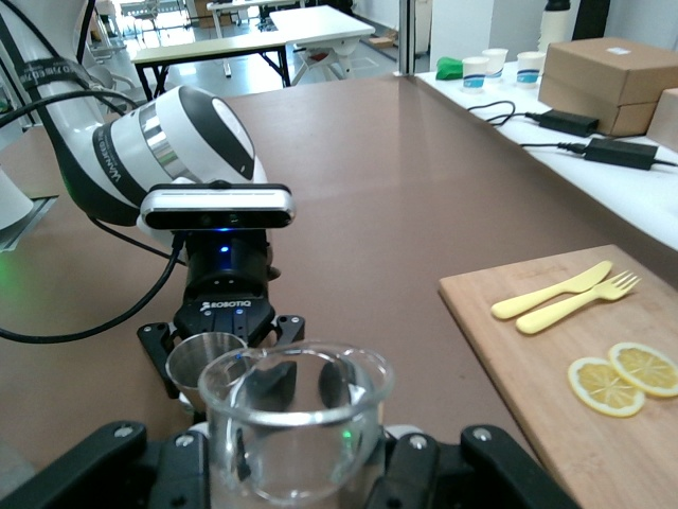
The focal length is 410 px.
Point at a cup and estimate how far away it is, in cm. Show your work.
Location: (474, 64)
Edge pixels: (475, 57), (475, 92)
Apparent span = 92 − 57 = 35 px
Actual span ≈ 9.3 cm
Distance from the camera = focal length × actual span ÷ apparent span = 410 × 9.3 ÷ 35 = 108.9 cm
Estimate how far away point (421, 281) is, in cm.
51.9
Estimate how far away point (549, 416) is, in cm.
34.2
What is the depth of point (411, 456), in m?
0.108
